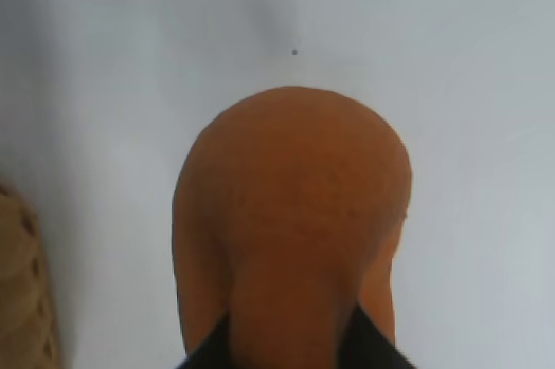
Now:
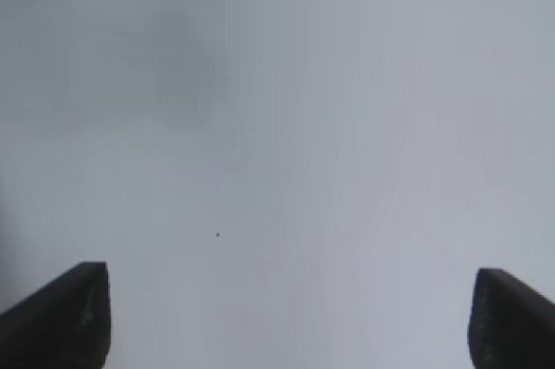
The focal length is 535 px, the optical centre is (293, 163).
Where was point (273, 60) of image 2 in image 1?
out of view
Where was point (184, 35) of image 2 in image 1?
out of view
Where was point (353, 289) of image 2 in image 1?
[474, 144]
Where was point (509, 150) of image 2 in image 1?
out of view
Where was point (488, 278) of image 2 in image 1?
on the gripper
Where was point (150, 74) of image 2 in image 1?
out of view
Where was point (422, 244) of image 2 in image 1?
out of view
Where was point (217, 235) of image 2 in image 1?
[310, 53]
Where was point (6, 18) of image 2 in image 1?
out of view
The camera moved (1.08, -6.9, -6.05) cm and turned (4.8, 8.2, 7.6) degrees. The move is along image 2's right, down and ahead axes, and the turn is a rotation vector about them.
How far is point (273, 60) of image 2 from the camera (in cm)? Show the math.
Match in image 1: out of view, so can't triangulate
Depth by eye ≈ 30.2 cm
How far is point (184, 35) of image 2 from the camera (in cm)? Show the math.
Match in image 1: out of view, so can't triangulate
Depth by eye ≈ 29.9 cm
